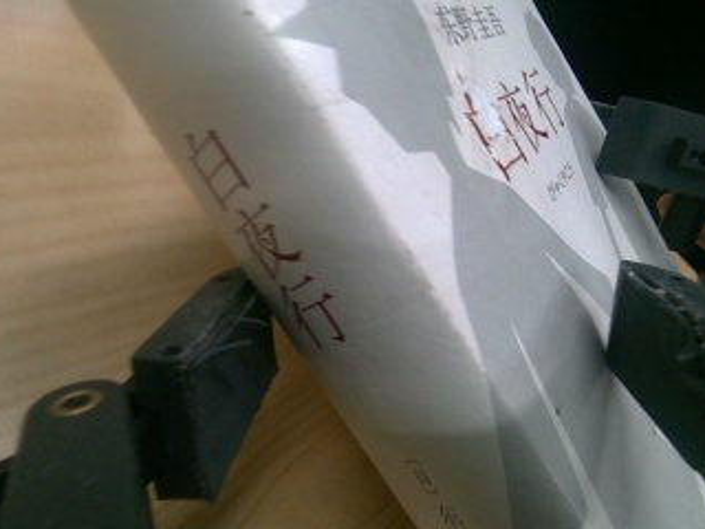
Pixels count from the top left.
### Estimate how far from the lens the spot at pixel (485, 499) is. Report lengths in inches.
~3.0 in

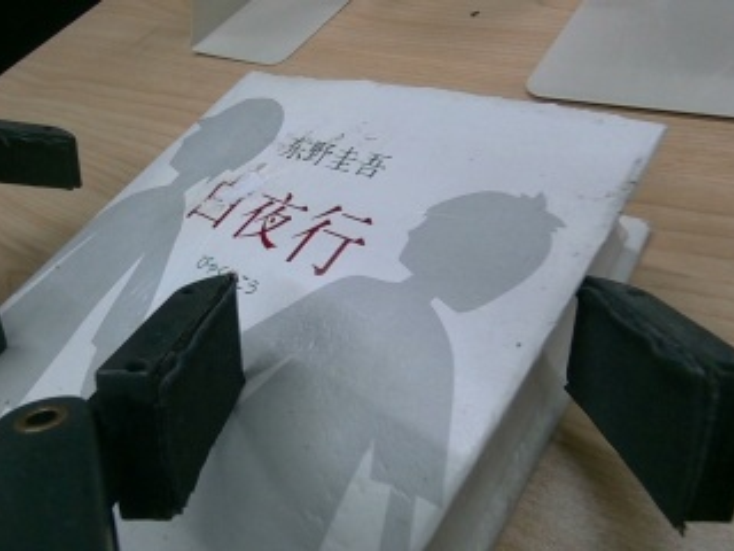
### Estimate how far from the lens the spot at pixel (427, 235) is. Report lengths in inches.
~3.7 in

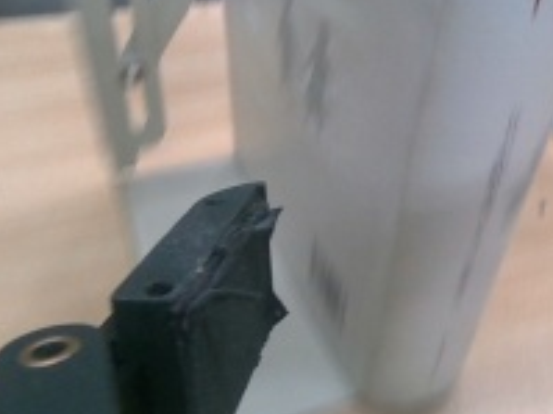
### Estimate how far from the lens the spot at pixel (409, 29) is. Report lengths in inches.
~4.7 in

